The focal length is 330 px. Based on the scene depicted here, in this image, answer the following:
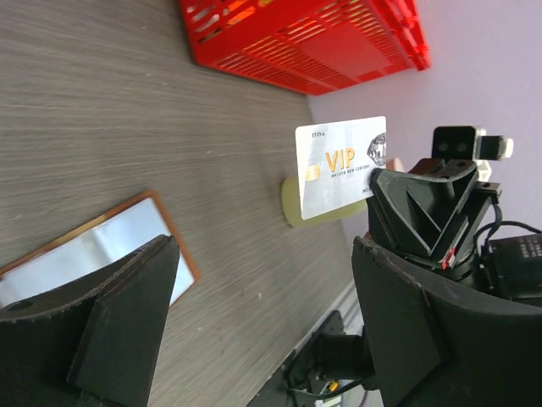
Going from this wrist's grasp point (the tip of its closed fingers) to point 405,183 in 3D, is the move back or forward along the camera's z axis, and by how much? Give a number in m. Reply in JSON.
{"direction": "forward", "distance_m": 0.097}

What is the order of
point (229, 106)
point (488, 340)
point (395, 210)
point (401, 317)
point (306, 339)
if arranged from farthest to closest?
1. point (306, 339)
2. point (229, 106)
3. point (395, 210)
4. point (401, 317)
5. point (488, 340)

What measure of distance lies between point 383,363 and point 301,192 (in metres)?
0.105

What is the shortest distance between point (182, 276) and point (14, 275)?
134 mm

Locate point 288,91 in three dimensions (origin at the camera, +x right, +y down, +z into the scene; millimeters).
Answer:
(32, -222, 646)

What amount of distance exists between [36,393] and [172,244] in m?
0.081

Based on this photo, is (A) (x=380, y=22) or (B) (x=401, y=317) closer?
(B) (x=401, y=317)

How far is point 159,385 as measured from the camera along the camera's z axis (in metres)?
0.286

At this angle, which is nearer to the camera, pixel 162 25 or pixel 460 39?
pixel 162 25

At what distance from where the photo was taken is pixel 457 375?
0.068 m

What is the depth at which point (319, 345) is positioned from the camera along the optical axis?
501 mm

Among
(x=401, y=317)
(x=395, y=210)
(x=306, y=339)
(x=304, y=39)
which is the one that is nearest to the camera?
(x=401, y=317)

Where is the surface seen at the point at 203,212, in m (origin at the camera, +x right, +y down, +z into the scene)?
(-0.077, 0.008, 0.378)

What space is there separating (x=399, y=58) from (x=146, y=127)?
1.352 feet

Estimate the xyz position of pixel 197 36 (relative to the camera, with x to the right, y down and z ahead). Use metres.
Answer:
(-0.091, -0.206, 0.404)

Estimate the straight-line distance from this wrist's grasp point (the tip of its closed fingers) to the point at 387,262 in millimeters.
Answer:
58

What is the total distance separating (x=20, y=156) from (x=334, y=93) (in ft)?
2.031

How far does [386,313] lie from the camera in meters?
0.107

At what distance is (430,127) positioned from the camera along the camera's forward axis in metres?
0.645

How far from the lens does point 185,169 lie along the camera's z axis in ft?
1.210

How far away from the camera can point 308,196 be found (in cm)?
19.7

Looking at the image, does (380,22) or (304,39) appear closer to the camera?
(380,22)

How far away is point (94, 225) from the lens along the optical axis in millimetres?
264

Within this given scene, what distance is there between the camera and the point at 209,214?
15.20 inches

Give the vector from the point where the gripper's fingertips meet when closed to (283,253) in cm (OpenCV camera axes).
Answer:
(2.1, 5.3, 35.2)

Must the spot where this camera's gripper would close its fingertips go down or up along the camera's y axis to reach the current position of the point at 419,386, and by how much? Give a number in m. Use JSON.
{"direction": "down", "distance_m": 0.028}

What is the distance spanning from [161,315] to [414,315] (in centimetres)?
8.9
